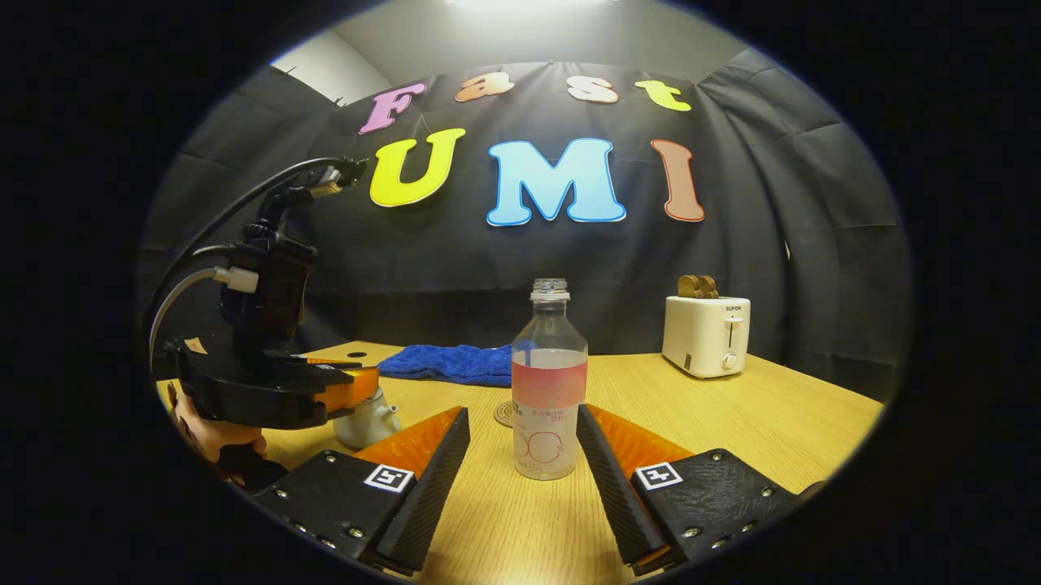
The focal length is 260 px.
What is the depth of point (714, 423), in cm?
21.9
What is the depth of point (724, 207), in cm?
53.7
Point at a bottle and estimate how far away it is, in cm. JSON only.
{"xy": [550, 348], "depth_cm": 16.6}
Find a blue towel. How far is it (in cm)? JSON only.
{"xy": [464, 364], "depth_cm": 48.0}
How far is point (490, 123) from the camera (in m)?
0.62
